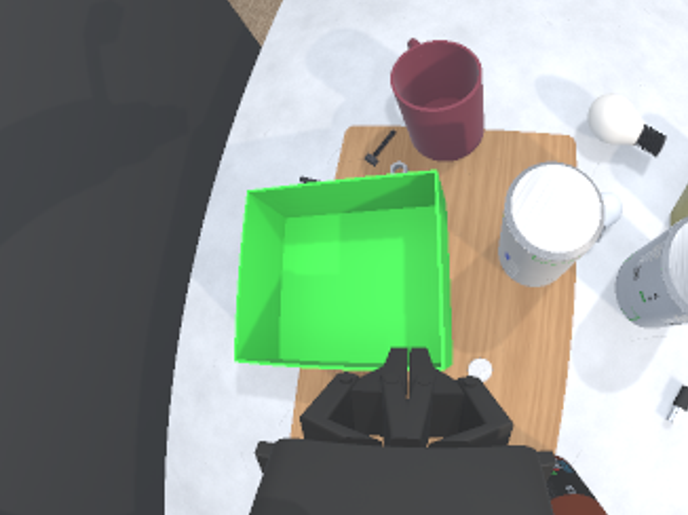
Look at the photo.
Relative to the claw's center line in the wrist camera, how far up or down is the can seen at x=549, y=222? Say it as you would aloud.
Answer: Up: one inch.
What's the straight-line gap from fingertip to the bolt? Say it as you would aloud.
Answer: Eleven inches.
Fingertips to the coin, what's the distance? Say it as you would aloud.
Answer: Eight inches.
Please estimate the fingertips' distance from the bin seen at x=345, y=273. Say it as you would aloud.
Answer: Nine inches.
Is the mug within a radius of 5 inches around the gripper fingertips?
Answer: Nope.
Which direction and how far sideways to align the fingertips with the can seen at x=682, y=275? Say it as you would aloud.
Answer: Right: seven inches.
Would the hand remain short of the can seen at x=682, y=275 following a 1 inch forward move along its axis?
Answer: Yep.
